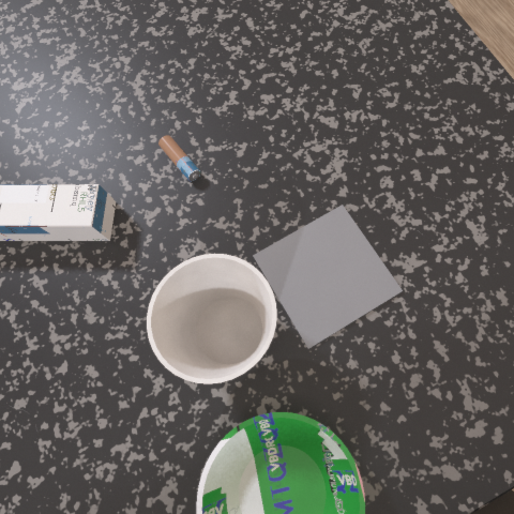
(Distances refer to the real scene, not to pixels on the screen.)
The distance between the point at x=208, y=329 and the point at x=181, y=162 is 158mm.
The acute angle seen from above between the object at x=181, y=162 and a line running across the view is 52 degrees.
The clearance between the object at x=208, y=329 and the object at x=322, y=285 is 17mm.
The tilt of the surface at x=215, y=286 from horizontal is 80 degrees.
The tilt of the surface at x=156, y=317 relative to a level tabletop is 79 degrees.
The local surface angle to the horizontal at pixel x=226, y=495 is 45 degrees.
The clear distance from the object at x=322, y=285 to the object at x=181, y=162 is 95mm.
